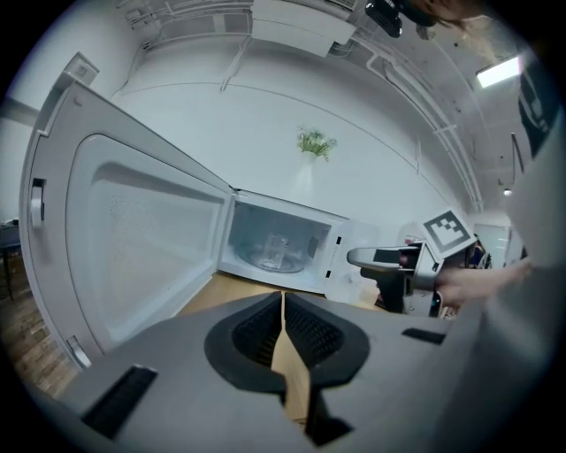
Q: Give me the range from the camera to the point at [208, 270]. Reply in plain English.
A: I'd estimate 0.297 m.
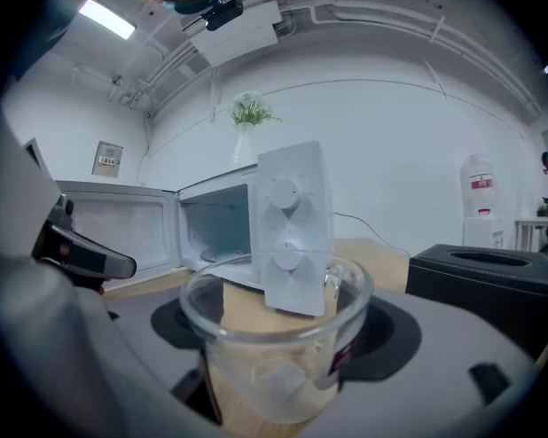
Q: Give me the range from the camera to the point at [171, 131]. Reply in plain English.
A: I'd estimate 1.582 m.
